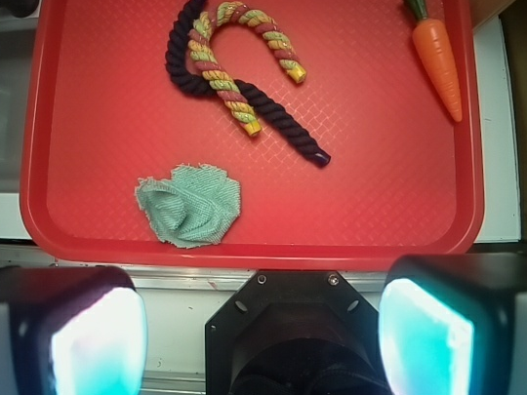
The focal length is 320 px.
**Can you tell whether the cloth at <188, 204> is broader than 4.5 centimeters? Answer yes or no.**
Yes

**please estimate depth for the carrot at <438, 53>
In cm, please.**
26.9 centimeters

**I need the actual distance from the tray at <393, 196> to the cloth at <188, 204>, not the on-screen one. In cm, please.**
17.6 centimeters

